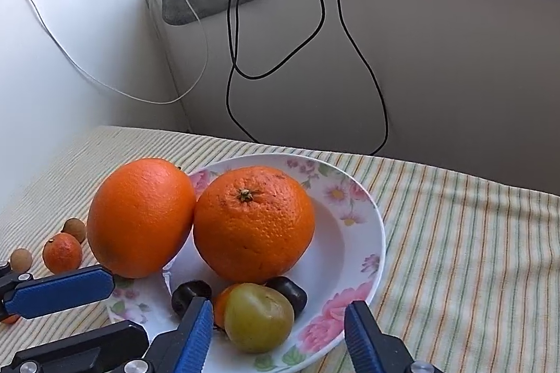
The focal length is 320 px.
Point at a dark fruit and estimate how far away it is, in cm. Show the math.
Position in the image: (292, 287)
Endpoints: (274, 277), (304, 308)
Apparent size = √((304 − 274)² + (308 − 277)²) = 43 px
Physical size ≈ 2.3 cm
Distance from the camera = focal length × physical size / apparent size = 320 × 2.3 / 43 = 17.1 cm
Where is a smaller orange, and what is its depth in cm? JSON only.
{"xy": [63, 250], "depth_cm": 23.2}
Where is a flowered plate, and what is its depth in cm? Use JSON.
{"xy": [341, 266], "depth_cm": 18.1}
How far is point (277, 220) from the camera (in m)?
0.166
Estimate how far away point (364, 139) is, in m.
0.483
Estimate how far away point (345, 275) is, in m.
0.172
